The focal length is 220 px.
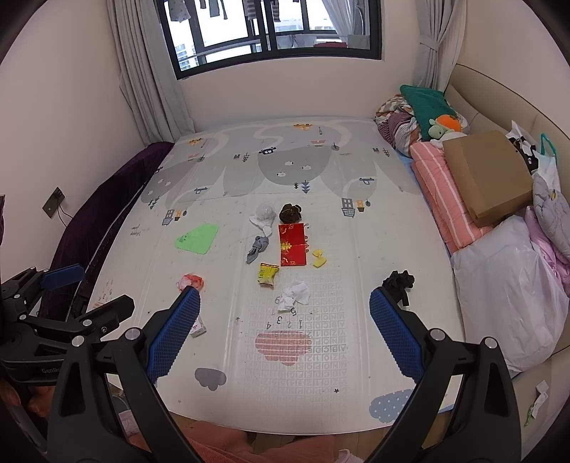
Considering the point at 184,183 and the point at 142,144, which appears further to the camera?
the point at 142,144

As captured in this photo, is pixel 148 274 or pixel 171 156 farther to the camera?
pixel 171 156

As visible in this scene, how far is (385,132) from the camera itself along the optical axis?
1.182 meters

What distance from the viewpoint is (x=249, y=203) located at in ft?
3.058

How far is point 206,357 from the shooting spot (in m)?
0.559

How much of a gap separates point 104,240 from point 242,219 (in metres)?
0.831

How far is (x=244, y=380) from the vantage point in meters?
0.513

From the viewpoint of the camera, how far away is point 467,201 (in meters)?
0.560

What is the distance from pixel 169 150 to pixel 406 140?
1.636m

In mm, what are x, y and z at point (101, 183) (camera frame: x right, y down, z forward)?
(-1273, -313, 1109)

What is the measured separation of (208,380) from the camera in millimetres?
510

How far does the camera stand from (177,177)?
3.839ft

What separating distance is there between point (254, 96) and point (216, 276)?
132.0cm

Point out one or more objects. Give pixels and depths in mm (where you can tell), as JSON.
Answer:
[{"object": "crumpled white paper", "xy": [294, 294], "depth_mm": 674}, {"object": "black wad", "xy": [398, 282], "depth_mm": 593}, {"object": "pink-white wrapper", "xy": [190, 281]}, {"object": "yellow snack wrapper", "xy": [267, 274], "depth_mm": 700}, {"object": "red envelope", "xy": [292, 244], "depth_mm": 787}]

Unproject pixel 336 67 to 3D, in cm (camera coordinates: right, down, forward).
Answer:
(35.3, -110.8, 117.2)

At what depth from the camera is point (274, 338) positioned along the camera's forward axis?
591 millimetres

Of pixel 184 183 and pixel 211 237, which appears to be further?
pixel 184 183

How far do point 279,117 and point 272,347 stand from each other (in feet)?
5.004
